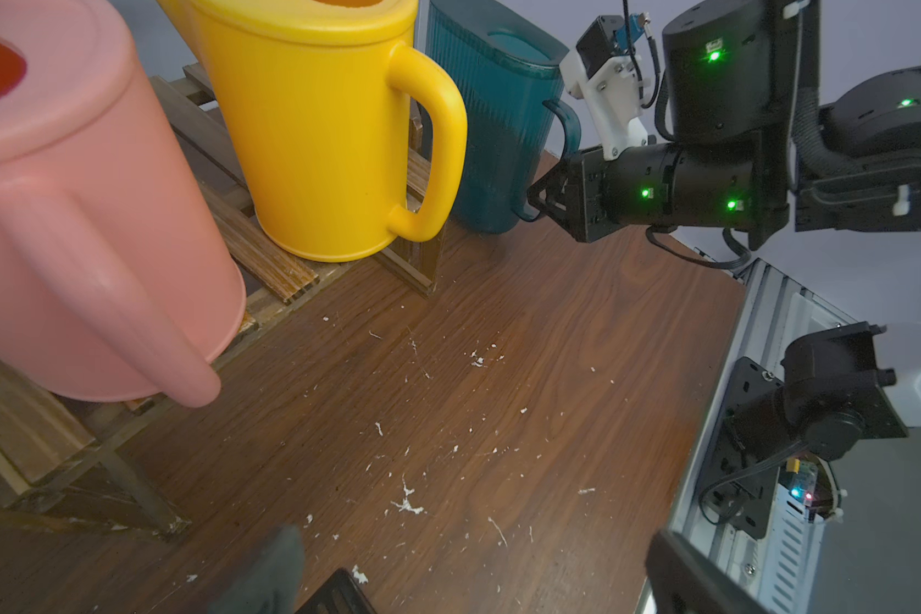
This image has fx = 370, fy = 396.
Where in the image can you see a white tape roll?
The camera can't see the white tape roll from here.
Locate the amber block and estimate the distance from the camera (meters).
I don't see an amber block.
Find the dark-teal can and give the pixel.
(492, 116)
